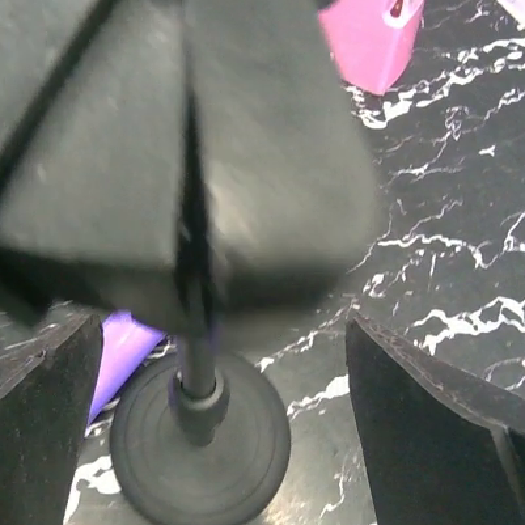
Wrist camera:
What distance is the dark disc @ 194,492 from the robot's fingertips? [cm] No need to be exact. Reply in plain English.
The gap from the gripper tips to the dark disc @ 194,492 is around 20 cm.
